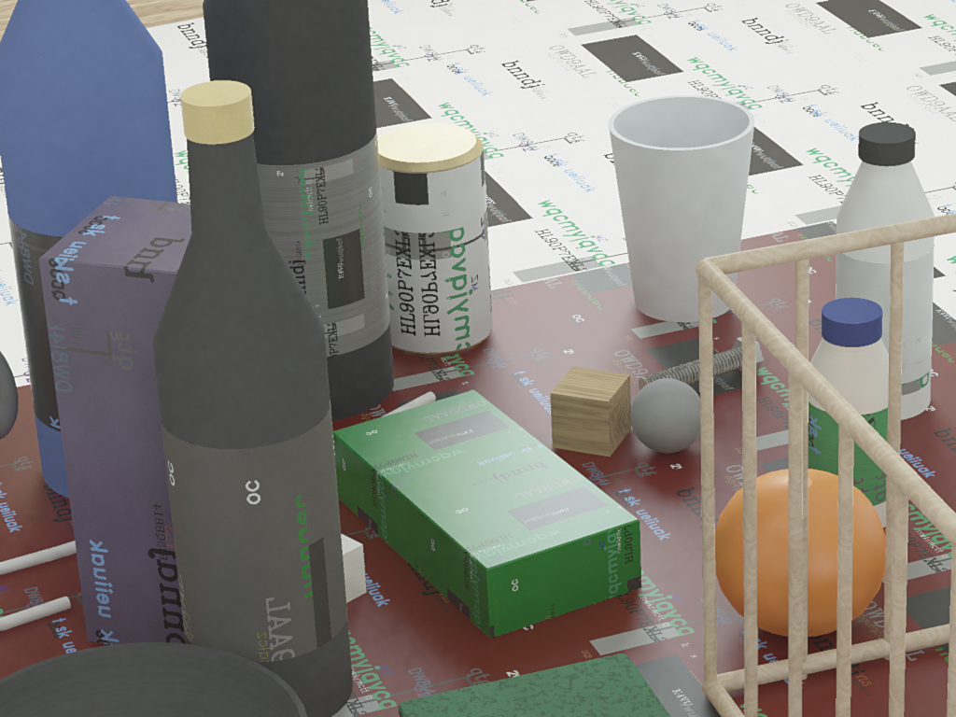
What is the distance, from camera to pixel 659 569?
4.696ft

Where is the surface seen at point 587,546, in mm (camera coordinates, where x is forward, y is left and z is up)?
(1388, -53, -91)

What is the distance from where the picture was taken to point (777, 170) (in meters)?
3.442

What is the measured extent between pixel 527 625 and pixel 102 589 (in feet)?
0.674

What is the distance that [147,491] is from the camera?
134.2cm

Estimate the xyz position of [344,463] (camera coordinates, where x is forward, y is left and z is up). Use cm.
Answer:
(149.0, 6.9, -5.5)

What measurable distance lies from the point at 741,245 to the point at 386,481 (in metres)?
0.411

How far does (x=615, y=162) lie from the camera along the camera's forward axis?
1658mm

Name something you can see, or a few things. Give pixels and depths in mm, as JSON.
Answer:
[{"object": "ball", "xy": [666, 415], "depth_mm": 1515}, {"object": "bottle", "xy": [249, 426], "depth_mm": 1245}]

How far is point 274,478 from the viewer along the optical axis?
49.55 inches

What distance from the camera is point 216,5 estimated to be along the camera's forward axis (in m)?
1.504

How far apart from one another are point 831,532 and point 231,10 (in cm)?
42.7

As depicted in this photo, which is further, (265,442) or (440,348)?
(440,348)

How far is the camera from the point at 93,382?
1325 millimetres

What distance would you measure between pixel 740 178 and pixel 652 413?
19.5 centimetres

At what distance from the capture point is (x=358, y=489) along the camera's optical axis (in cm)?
148.3

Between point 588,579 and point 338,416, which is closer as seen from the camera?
point 588,579

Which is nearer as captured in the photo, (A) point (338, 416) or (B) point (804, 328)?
(B) point (804, 328)
